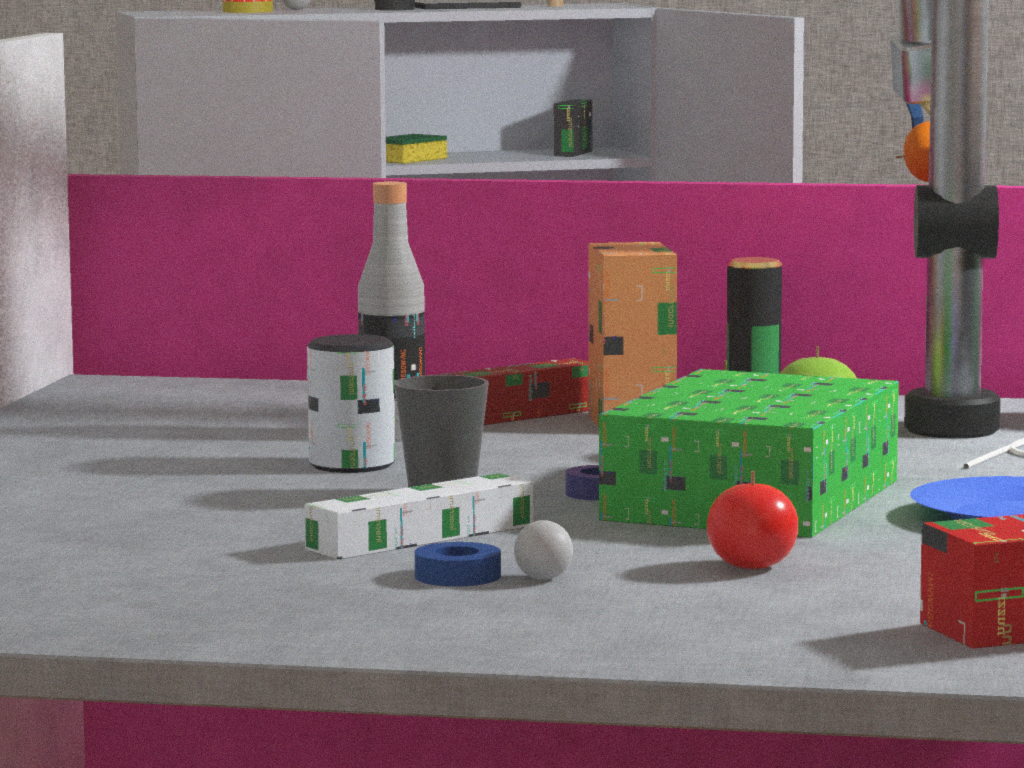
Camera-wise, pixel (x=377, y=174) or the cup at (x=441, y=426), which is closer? The cup at (x=441, y=426).
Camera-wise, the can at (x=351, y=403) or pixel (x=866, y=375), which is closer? The can at (x=351, y=403).
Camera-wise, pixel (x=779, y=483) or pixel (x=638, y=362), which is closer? Pixel (x=779, y=483).
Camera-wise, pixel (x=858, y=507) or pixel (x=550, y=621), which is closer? Pixel (x=550, y=621).
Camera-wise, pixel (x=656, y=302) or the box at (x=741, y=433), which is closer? The box at (x=741, y=433).
